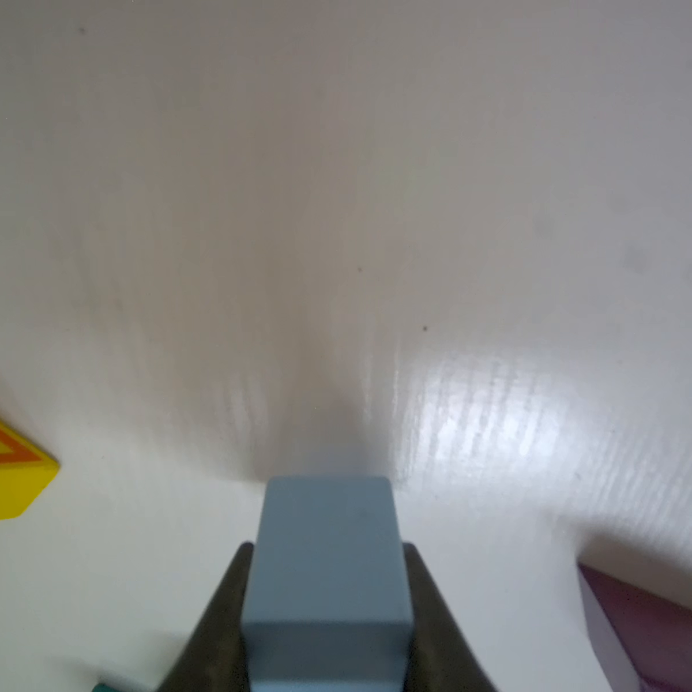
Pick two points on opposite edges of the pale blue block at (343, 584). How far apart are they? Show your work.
Actual span ≈ 2.9 cm
Endpoints: (247, 584), (407, 584)
Span in the image = 407 - 247 = 160 px
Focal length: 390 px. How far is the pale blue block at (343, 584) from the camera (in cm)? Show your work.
Depth = focal length · actual span / span in the image = 390 · 2.9 / 160 = 7.1 cm
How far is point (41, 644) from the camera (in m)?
0.150
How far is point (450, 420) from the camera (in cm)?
9.9
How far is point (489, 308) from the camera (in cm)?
8.7
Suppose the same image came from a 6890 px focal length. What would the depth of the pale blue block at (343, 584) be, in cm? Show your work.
Depth = focal length · actual span / span in the image = 6890 · 2.9 / 160 = 124.9 cm
